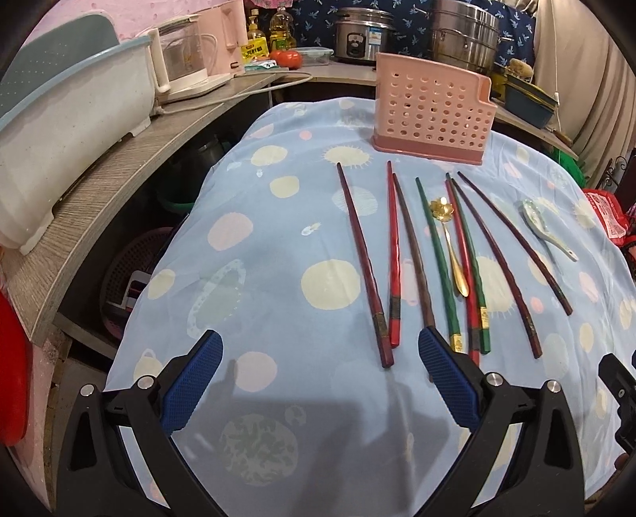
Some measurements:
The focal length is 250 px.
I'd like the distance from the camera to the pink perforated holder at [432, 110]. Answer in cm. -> The depth is 26.4 cm.
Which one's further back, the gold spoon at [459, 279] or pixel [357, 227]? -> Pixel [357, 227] is the farther one.
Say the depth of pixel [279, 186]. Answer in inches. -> 10.6 in from the camera.
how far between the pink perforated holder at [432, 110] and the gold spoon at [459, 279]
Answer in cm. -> The distance is about 23.6 cm.
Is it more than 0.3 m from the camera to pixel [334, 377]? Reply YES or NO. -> NO.
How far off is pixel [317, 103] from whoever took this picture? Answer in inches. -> Roughly 15.2 in.
